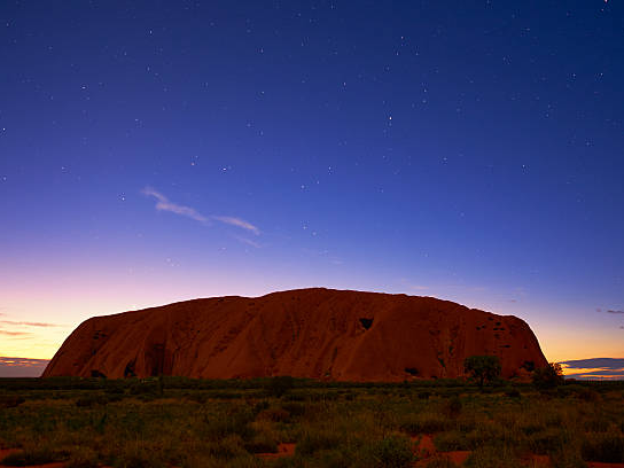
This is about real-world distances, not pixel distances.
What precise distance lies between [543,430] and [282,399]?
18.0m

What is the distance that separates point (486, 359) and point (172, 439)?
58.2m

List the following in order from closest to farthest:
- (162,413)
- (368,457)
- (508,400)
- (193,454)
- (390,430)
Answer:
1. (368,457)
2. (193,454)
3. (390,430)
4. (162,413)
5. (508,400)

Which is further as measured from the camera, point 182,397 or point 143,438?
point 182,397

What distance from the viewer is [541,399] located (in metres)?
31.7

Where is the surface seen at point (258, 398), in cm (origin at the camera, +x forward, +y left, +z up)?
(3391, 387, -1204)

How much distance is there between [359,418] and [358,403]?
41.7 ft

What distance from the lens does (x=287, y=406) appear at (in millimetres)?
19262

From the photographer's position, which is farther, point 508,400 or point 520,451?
point 508,400

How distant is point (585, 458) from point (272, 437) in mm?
7475

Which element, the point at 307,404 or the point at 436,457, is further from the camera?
the point at 307,404

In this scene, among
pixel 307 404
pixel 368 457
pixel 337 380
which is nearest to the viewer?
pixel 368 457

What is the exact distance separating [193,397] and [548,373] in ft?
124

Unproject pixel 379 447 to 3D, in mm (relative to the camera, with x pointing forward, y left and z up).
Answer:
(8638, -1242, -3981)

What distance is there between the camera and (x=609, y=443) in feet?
32.2

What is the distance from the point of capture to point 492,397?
37.3 meters

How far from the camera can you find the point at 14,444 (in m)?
13.8

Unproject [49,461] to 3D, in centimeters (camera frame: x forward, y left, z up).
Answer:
(1117, 627, -548)

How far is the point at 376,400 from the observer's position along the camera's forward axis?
30.0 meters

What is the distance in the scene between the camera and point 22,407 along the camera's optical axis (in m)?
28.8

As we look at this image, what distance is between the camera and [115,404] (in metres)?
31.0

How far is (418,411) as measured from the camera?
68.8 ft

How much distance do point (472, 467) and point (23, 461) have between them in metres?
10.0
